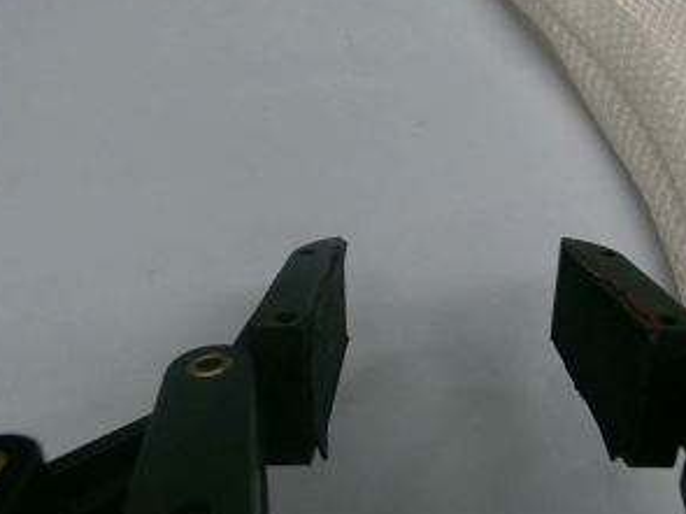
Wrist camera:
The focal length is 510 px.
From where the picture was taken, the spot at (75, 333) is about 4.9 in away.
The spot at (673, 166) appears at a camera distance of 5.7 in.
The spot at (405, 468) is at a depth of 4.2 in.
